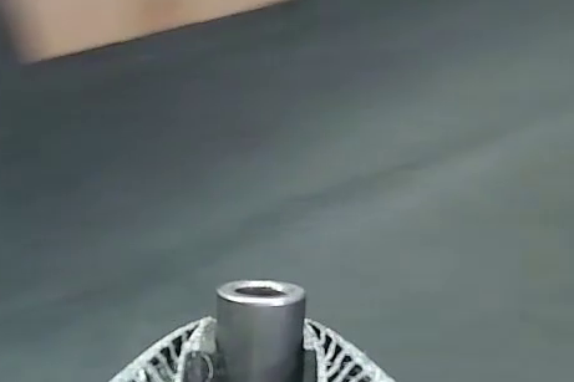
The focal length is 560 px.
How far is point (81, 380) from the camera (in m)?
0.237
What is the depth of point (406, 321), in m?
0.268
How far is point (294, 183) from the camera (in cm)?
31.5
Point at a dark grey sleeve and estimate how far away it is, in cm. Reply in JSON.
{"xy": [257, 367], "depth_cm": 11.9}
